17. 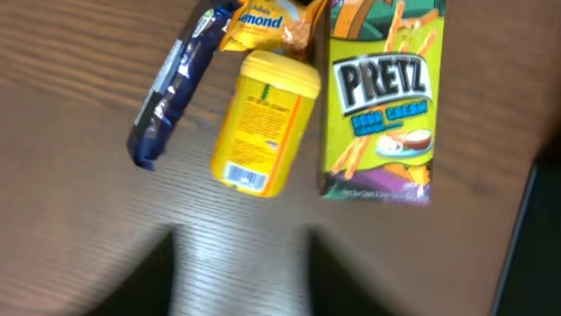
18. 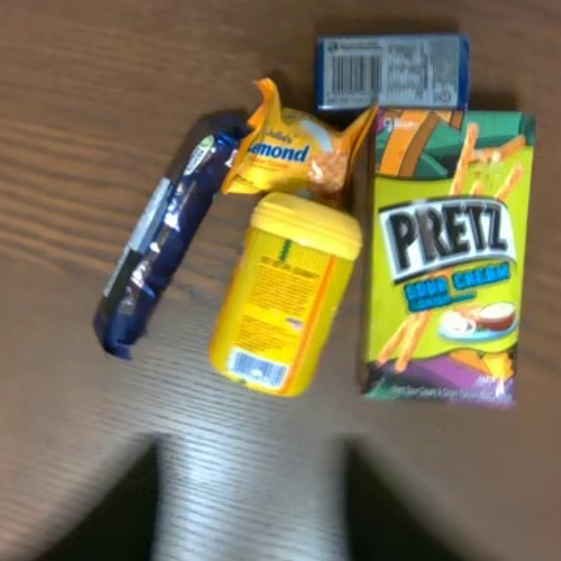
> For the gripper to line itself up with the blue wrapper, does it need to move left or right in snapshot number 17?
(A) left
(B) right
A
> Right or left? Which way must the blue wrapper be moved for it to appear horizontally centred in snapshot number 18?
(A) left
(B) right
B
